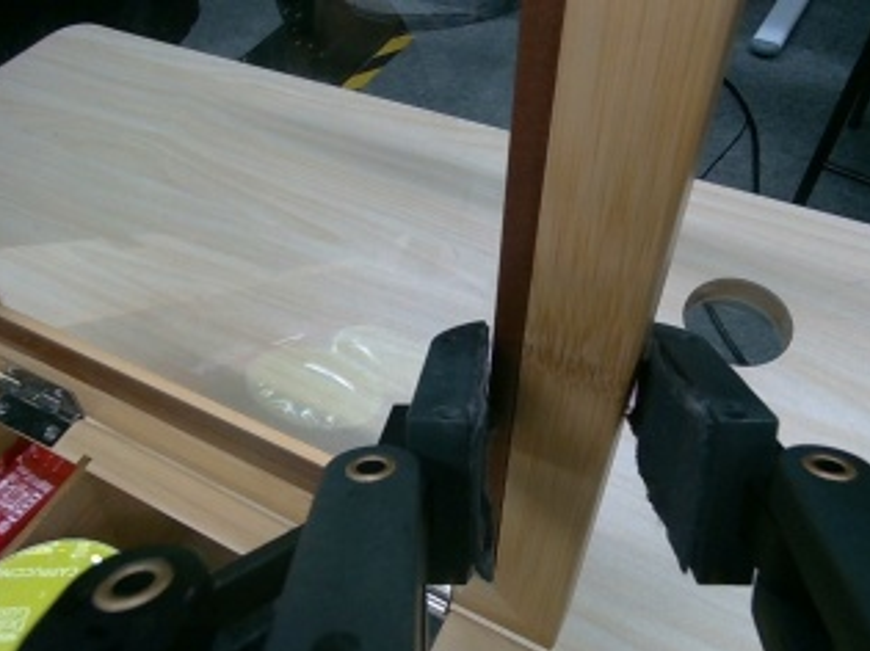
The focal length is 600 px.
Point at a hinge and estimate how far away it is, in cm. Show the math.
Position in the image: (34, 406)
Edge pixels: (22, 434), (47, 381)
Apparent span = √((47 − 22)² + (434 − 381)²) = 59 px
Real span ≈ 1.8 cm
Depth = focal length × real span ÷ apparent span = 600 × 1.8 ÷ 59 = 18.3 cm
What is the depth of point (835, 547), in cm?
5.5
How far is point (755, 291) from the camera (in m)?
0.29
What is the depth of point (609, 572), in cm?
22.5
